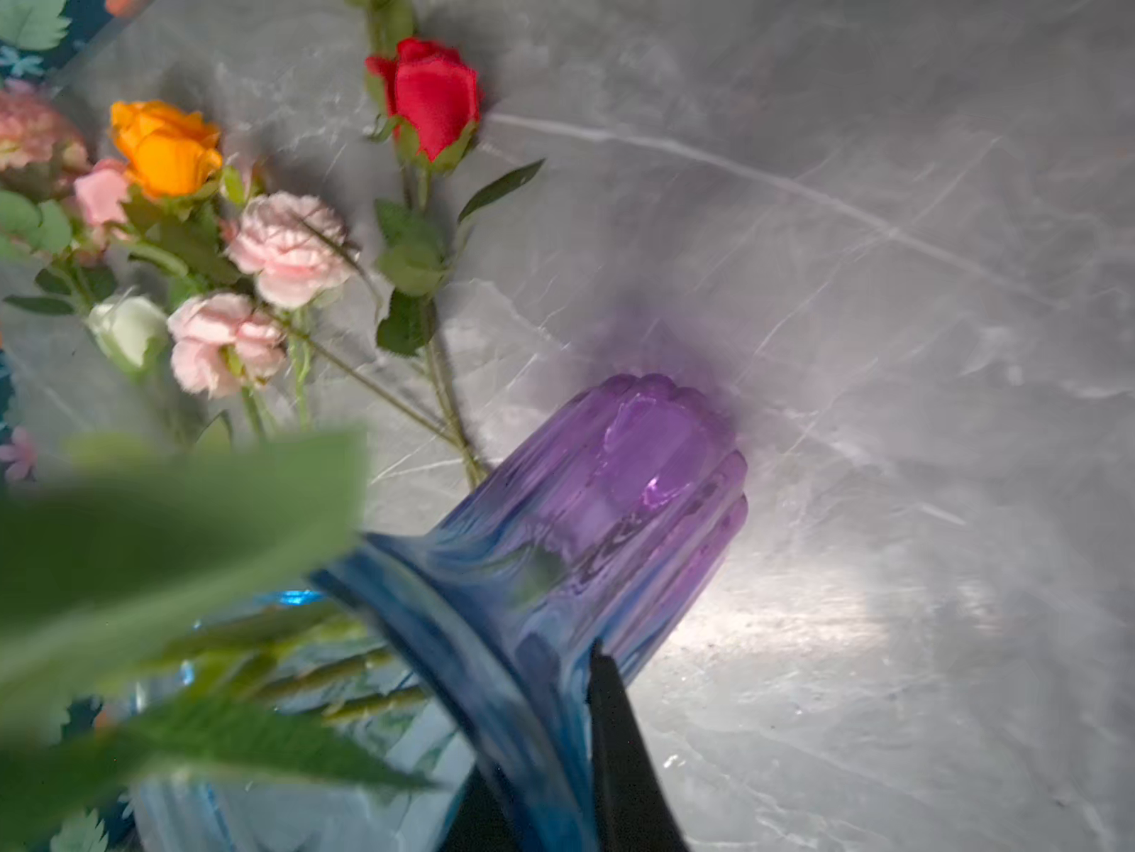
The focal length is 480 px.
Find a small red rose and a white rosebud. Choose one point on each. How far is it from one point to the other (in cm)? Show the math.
Small red rose: at (428, 78), depth ≈ 25.0 cm
White rosebud: at (125, 321), depth ≈ 36.6 cm
Offset across the image ≈ 28.4 cm
Depth offset = 36.6 − 25.0 = 11.6 cm
Straight-line distance = √(offset across the image² + depth offset²) = √(28.4² + 11.6²) = 30.7 cm
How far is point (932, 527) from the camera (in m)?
0.230
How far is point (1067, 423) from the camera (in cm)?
20.9
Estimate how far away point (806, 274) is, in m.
0.238
